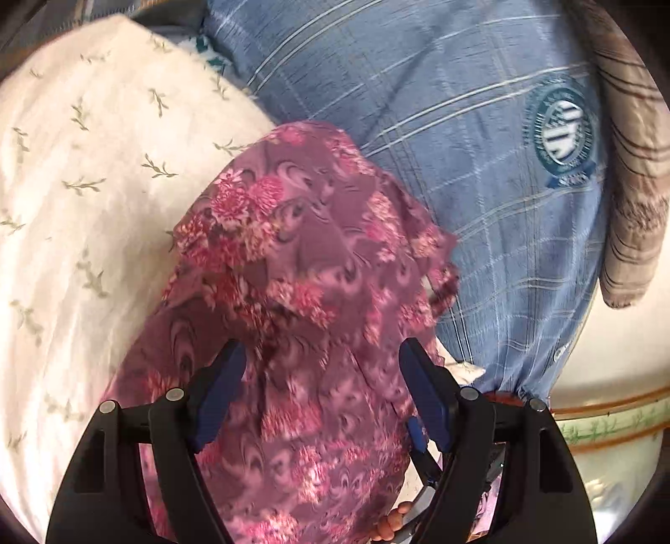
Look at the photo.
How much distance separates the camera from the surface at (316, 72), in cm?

about 19.8cm

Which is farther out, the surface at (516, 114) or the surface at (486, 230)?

the surface at (486, 230)

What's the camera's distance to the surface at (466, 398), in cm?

about 6.9cm

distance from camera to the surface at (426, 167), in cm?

about 25.3cm

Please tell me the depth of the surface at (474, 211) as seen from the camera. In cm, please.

about 27.9cm

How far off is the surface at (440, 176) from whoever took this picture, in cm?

about 25.7cm

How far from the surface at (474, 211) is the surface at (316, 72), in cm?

about 24.5cm

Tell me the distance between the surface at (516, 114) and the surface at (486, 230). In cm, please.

about 16.3cm

